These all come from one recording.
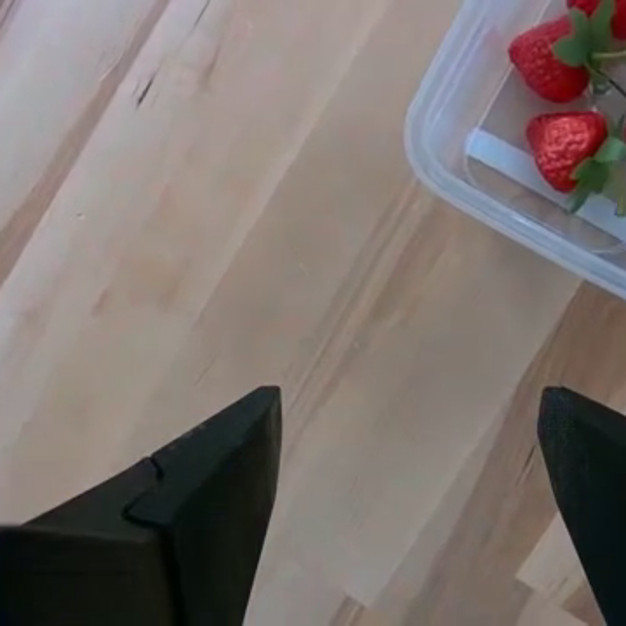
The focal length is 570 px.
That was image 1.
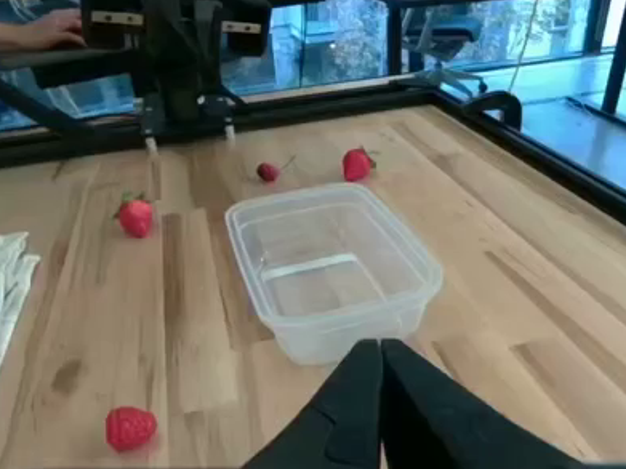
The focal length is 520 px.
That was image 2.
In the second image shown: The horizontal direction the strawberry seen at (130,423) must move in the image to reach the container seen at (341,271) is right.
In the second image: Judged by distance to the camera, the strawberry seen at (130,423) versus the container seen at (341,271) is closer.
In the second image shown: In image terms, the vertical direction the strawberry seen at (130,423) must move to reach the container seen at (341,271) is up.
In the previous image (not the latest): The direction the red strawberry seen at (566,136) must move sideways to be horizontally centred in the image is left.
